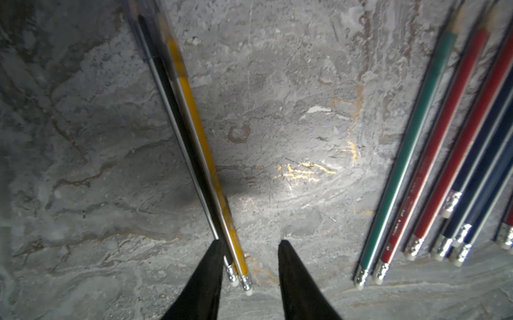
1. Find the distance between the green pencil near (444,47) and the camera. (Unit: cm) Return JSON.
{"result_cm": 10.2}
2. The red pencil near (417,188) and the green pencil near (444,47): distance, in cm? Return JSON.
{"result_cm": 8.2}
